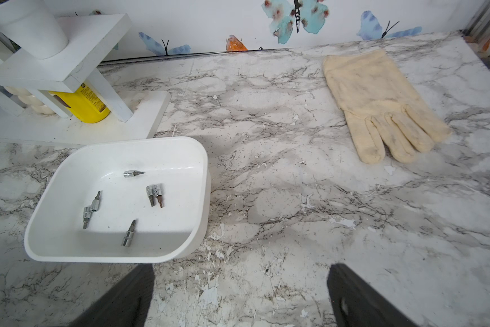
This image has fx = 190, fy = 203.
nearest fingertip candidate the white stepped stand at column 58, row 73 vs the yellow container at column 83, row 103: The white stepped stand.
lateral correction for the white pot at column 23, row 19: Left.
range to the cream glove from gripper tips: 36 cm.
the white pot at column 23, row 19 forward distance from tips along the gripper's pointing direction: 21 cm.
